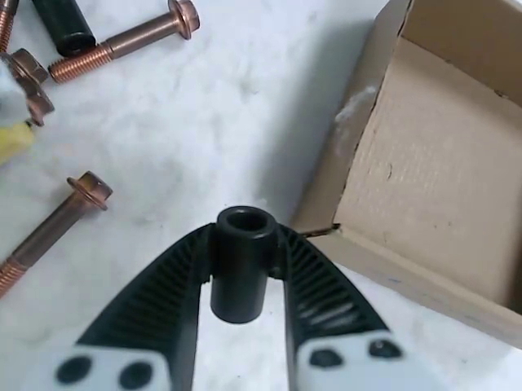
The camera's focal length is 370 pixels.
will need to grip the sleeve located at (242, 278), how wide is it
1.9 cm
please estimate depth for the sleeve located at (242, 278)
11.9 cm
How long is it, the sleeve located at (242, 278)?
4.1 cm
